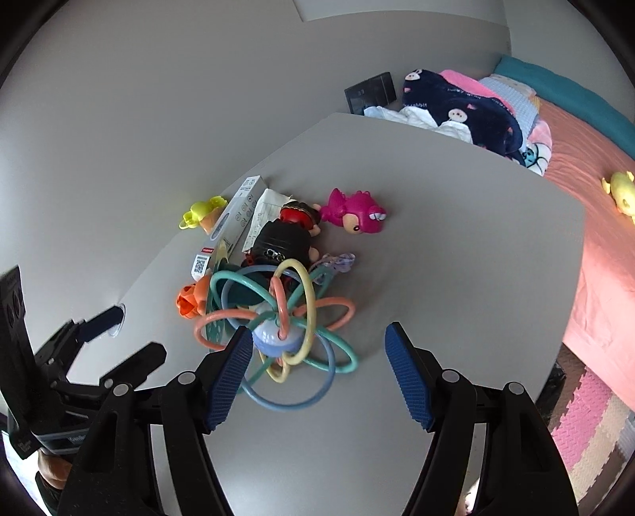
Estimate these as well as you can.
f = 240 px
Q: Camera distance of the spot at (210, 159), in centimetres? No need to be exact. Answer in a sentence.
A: From the viewpoint of this photo, the spot at (210, 159) is 34 centimetres away.
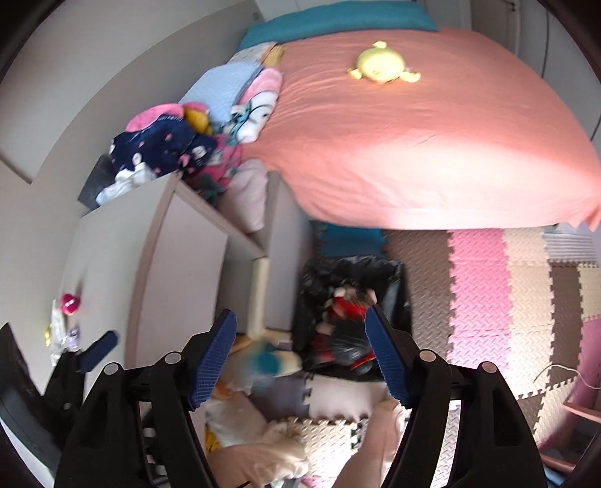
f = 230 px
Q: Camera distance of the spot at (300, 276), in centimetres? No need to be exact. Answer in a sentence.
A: From the viewpoint of this photo, the spot at (300, 276) is 80 centimetres away.
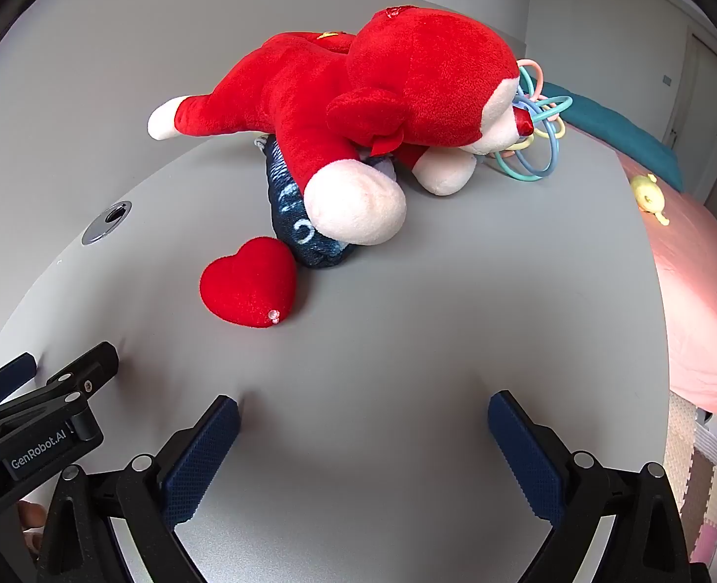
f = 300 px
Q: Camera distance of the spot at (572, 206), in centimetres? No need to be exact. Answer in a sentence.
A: From the viewpoint of this photo, the spot at (572, 206) is 23 centimetres away.
